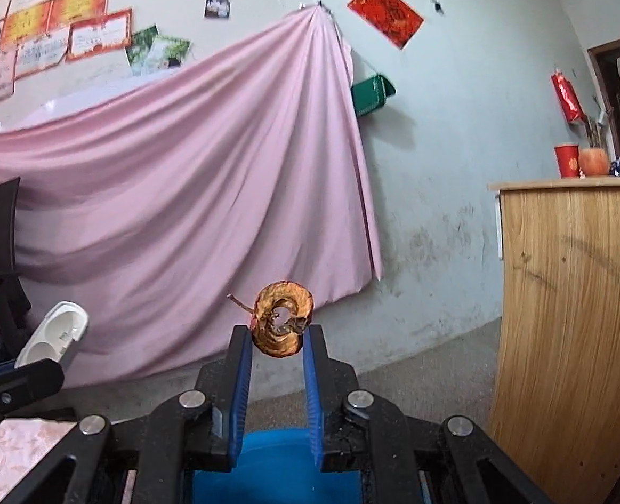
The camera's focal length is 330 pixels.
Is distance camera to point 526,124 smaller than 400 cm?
yes
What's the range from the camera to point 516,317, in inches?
It's 21.4 in away.
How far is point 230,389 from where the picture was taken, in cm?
Close to 8.3 cm.
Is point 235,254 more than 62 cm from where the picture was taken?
yes
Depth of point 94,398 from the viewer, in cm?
Roughly 96.8 cm from the viewpoint.
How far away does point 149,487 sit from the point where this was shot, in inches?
Depth: 1.8 in.
